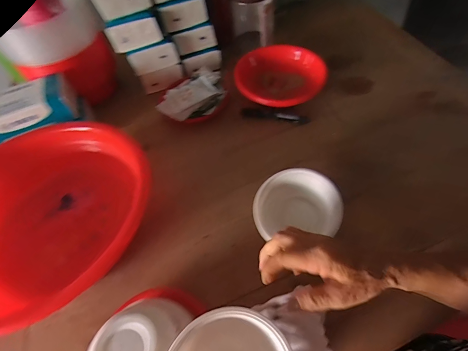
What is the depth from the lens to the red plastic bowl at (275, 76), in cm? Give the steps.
Opposite edges: (233, 75), (328, 75)
True span across the line of sight ≈ 20.3 cm
Apparent span = 328 - 233 = 95 px
Focal length ≈ 290 px
Distance from the camera = focal length · true span / apparent span = 290 · 20.3 / 95 = 62.0 cm
